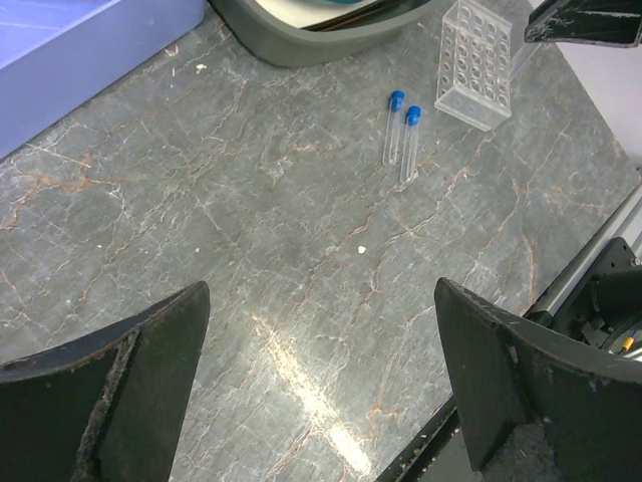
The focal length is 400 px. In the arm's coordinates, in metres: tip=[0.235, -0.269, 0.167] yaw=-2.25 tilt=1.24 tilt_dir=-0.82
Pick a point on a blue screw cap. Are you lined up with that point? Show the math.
Blue screw cap: pixel (413, 117)
Where the gripper would land if it went straight down: (242, 333)
Error right in the picture ~ 0.153 m
Error up in the picture ~ 0.215 m
Picture right, in the arm's axes = (cos(yaw), sin(yaw)) = (cos(-2.25), sin(-2.25)) = (-0.628, -0.778)
Picture up, in the arm's axes = (-sin(yaw), cos(yaw)) = (0.778, -0.628)
Move = error right * picture right + error up * picture up = 0.153 * (-0.628, -0.778) + 0.215 * (0.778, -0.628) = (0.071, -0.254) m
New position = tip + move = (0.235, -0.269) + (0.071, -0.254) = (0.306, -0.523) m
Length of the move = sqrt(0.071**2 + (-0.254)**2) = 0.264 m
Lined up (within 0.02 m)? 0.264 >= 0.02, so no
